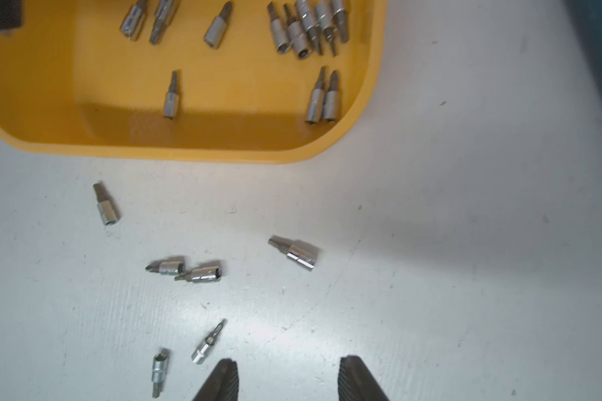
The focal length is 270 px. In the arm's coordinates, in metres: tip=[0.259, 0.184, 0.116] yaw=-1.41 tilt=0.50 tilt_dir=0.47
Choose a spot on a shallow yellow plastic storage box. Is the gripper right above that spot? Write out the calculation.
Shallow yellow plastic storage box: at (71, 86)
Spot straight below the gripper: (292, 286)
Gap right in the picture ≈ -0.185 m
Gap up in the picture ≈ 0.147 m
Picture right, in the arm's axes = (cos(yaw), sin(yaw)) = (cos(-1.41), sin(-1.41)) = (0.160, -0.987)
Picture up, in the arm's axes = (-sin(yaw), cos(yaw)) = (0.987, 0.160)
Move = gap right × picture right + gap up × picture up = -0.185 × (0.160, -0.987) + 0.147 × (0.987, 0.160) = (0.115, 0.206) m
Goal = tip + move = (0.259, 0.184) + (0.115, 0.206) = (0.374, 0.390) m
Distance to move = √(0.115² + 0.206²) = 0.236 m
Lined up (within 0.02 m)? 0.236 ≥ 0.02, so no
